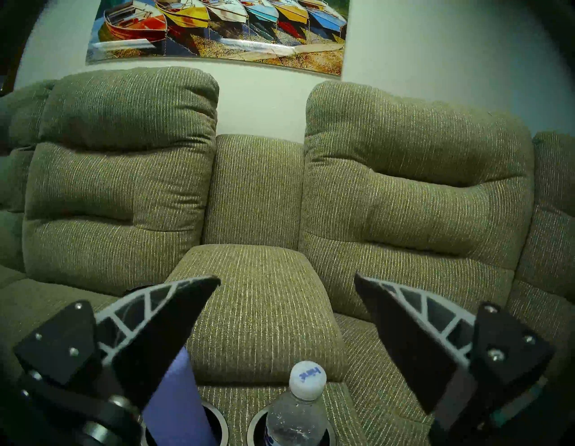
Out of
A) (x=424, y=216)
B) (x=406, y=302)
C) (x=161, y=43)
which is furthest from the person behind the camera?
(x=161, y=43)

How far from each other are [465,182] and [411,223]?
0.218 m

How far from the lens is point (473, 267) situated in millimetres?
494

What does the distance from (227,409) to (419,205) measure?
1.919 feet

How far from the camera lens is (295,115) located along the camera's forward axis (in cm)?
93.5

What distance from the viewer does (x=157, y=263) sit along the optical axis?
0.521 metres

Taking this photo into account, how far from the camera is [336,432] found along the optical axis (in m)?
0.229

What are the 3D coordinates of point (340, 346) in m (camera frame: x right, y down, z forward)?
(0.084, 0.192, 0.311)

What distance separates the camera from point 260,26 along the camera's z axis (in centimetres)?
81.5

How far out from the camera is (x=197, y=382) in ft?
0.904

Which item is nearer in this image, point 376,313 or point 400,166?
point 376,313

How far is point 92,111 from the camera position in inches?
19.18

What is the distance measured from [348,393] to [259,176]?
581mm

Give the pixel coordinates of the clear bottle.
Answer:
(295,413)

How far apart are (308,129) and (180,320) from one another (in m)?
0.691

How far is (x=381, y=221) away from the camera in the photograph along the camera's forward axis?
568 millimetres

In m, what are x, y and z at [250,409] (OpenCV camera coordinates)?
(-0.045, 0.253, 0.253)

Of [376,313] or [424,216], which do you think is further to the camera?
[424,216]
